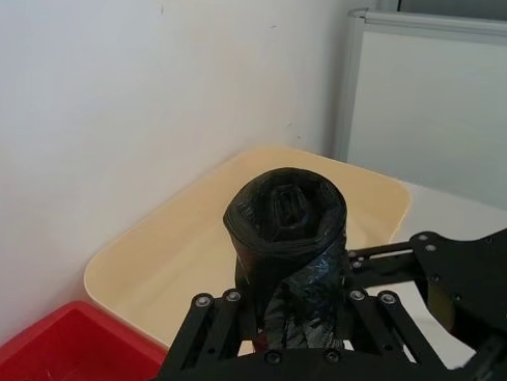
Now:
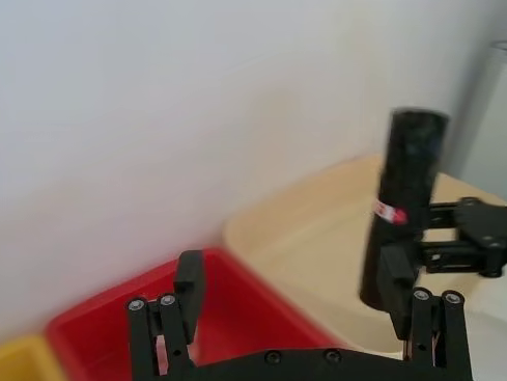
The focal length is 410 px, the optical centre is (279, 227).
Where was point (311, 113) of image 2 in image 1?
[162, 122]
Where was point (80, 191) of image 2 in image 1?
out of view
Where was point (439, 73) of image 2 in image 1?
[301, 51]
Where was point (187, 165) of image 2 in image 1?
[6, 218]
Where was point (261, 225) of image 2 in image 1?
[135, 257]
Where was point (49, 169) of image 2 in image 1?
out of view
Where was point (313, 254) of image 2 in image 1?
[204, 272]
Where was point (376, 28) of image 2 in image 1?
[216, 16]
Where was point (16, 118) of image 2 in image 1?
out of view
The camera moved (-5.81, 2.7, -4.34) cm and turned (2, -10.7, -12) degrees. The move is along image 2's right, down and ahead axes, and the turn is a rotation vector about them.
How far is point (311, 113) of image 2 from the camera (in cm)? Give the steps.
In image 1: (162, 122)
Lens distortion: small
With the camera's turn undone = (162, 122) rotated by (-2, 10.7, 12) degrees = (263, 127)
Disparity in x = 263 - 311 = -48 px
Pixels from centre = 263 - 279 = -16 px
Depth = (focal length * move right - pixels from centre * move ahead) / disparity = (410 * (-5.81) - (-16) * (-4.34)) / (-48) = (-2382.1 - 69.44) / (-48) = -2451.54 / (-48) = 51.1 cm
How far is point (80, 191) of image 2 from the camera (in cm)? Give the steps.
In image 1: out of view, so can't triangulate
Depth ~ 32.4 cm
